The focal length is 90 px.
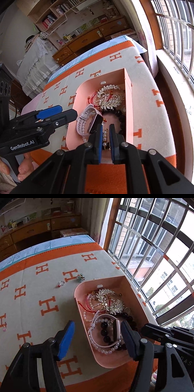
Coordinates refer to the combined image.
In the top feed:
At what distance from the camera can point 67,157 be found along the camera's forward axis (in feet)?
0.21

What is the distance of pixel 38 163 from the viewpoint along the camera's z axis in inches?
9.57

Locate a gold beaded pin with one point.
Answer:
[105,138]

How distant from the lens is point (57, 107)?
183 mm

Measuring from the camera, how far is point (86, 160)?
65mm

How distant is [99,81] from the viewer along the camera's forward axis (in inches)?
9.07

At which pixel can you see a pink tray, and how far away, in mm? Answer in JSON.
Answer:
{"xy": [72, 135], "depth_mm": 182}

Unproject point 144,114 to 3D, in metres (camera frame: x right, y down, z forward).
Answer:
(0.090, 0.033, 0.155)

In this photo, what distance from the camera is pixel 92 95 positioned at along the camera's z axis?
0.26m

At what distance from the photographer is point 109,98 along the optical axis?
0.691 ft

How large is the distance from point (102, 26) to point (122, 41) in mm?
727

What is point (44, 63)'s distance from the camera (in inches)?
49.44

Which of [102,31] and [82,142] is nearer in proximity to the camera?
[82,142]

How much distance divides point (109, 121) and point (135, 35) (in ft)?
2.77

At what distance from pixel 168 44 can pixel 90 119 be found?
881 mm

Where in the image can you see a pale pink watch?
(88, 119)

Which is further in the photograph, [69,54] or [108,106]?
[69,54]

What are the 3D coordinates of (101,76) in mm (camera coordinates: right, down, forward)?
(11, -50, 215)

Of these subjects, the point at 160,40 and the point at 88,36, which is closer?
the point at 160,40

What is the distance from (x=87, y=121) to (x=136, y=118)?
0.12 meters
